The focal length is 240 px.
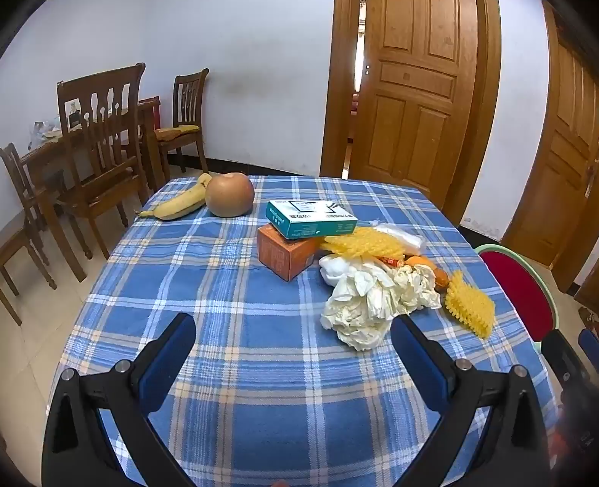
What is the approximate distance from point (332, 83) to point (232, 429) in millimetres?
1488

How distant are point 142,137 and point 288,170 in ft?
3.335

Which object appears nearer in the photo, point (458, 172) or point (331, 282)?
point (331, 282)

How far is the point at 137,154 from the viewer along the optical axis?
828 mm

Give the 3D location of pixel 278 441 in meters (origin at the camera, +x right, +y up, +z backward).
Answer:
(-0.014, -0.139, -0.121)

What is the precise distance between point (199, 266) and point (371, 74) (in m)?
1.702

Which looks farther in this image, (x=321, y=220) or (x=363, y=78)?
(x=363, y=78)

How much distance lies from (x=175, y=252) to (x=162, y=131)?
5.691ft

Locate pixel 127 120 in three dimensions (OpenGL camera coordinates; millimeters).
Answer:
(-747, 544, -717)

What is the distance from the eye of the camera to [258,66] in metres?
1.231

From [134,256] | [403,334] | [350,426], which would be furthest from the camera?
[134,256]

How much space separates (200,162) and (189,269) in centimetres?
176.9

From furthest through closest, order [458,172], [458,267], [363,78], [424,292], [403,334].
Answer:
[363,78], [458,172], [458,267], [424,292], [403,334]

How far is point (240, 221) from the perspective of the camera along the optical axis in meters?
0.327

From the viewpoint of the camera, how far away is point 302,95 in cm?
126.4

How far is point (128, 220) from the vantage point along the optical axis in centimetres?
126.9

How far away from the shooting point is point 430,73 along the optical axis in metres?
1.026

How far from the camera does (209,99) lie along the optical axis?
1.493 meters

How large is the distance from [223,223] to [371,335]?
0.245 metres

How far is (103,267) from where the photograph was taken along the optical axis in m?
0.230

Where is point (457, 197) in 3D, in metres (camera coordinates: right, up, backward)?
(0.960, 0.280, -1.172)

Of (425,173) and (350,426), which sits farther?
(425,173)

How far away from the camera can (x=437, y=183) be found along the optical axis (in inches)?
54.47
